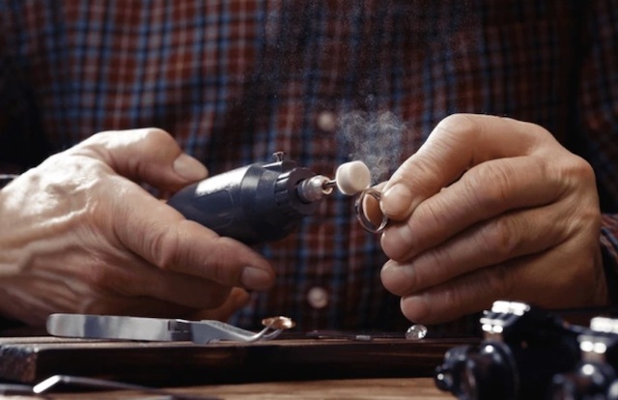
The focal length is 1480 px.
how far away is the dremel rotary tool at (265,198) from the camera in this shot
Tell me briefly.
Somewhere near 74.4 centimetres.
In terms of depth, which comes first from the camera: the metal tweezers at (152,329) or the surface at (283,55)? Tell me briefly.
It's the metal tweezers at (152,329).
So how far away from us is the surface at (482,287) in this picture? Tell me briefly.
Depth: 76.4 centimetres.
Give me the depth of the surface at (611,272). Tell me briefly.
That's 89.1 centimetres.
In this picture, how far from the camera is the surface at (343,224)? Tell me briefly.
It's 99.1 centimetres away.
